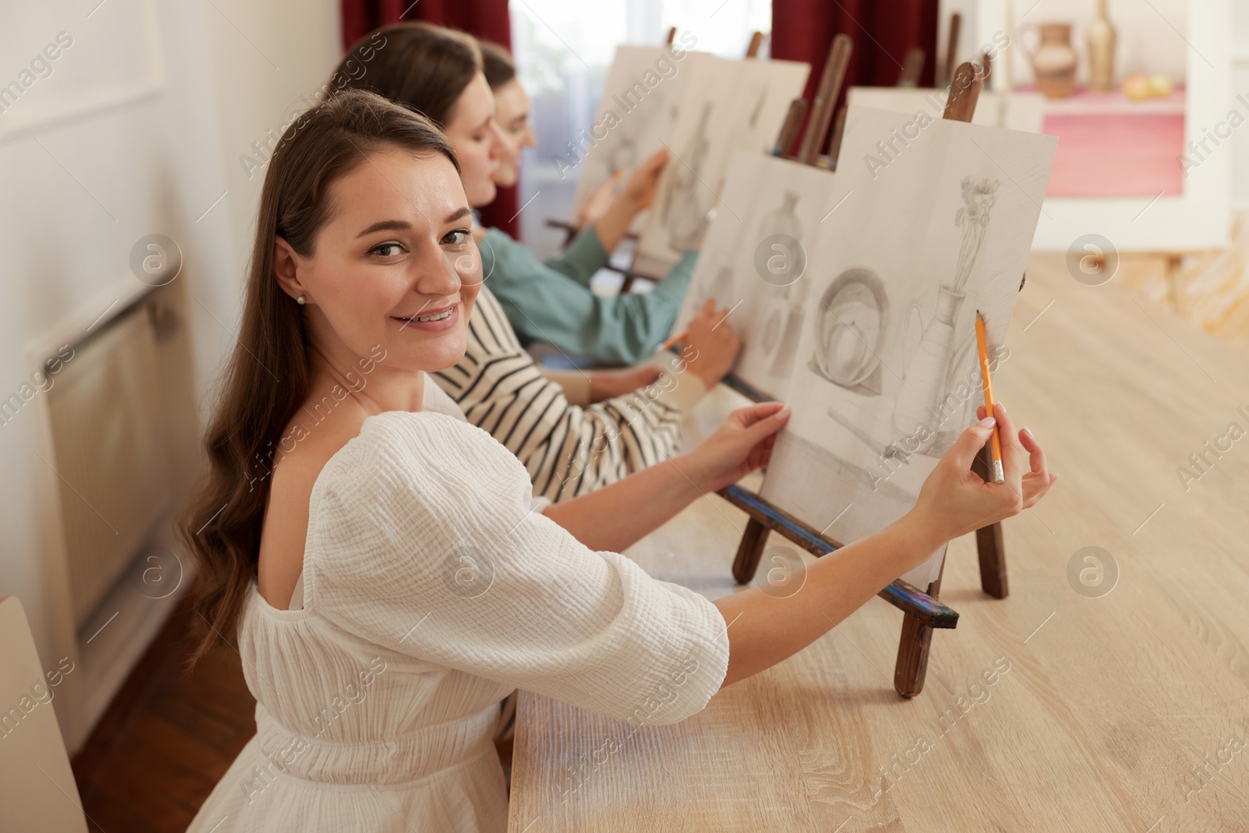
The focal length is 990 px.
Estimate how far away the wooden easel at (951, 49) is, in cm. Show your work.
Edge pixels: (958, 12), (946, 84)
True size ≈ 19.2 cm
Size in pixels = √((958 − 946)² + (84 − 12)²) = 73 px
Distance from the camera = focal length × true size / size in pixels = 990 × 19.2 / 73 = 260.4 cm
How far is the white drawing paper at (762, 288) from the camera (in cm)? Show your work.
Edge pixels: (791, 160), (737, 375)
True size ≈ 31.0 cm
Size in pixels = √((791 − 737)² + (375 − 160)²) = 222 px
Distance from the camera = focal length × true size / size in pixels = 990 × 31.0 / 222 = 138.2 cm
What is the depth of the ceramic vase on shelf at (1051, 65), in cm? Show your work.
Edge pixels: (1053, 23), (1053, 98)
True size ≈ 21.0 cm
Size in pixels = 98 − 23 = 75 px
Distance from the camera = focal length × true size / size in pixels = 990 × 21.0 / 75 = 277.2 cm
